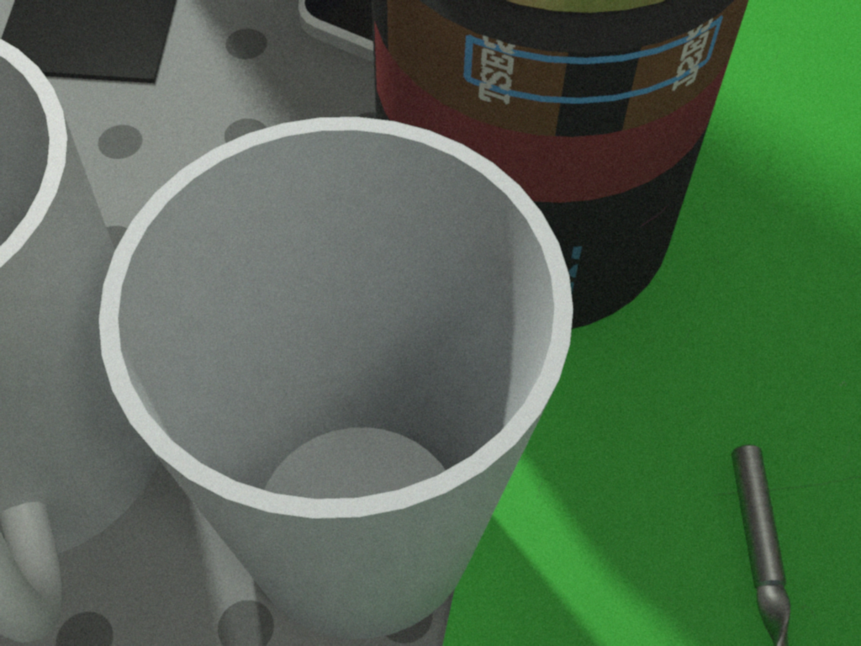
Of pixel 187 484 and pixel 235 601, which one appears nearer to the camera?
pixel 187 484

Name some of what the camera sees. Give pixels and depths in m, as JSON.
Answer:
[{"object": "cup", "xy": [340, 357], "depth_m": 0.268}]

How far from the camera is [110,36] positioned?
364mm

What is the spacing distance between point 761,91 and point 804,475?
0.12 m

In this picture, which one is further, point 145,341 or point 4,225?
point 4,225

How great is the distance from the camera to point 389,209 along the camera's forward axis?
0.23m

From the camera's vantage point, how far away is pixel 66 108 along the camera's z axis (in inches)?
13.85

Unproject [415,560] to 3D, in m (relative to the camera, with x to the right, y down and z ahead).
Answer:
(-0.003, 0.042, 0.211)

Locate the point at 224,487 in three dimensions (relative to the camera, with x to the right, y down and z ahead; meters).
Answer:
(-0.031, 0.025, 0.177)

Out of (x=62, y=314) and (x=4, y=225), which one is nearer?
(x=62, y=314)

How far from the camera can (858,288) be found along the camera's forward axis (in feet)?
1.05

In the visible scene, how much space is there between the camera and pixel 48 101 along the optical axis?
216 mm

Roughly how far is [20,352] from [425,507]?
8.5cm

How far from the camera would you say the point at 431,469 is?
28.6 centimetres

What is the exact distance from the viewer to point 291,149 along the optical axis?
21.5 cm

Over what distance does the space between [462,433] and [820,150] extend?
0.495ft

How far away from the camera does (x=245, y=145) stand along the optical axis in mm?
211

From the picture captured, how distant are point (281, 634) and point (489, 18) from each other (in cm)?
14.5
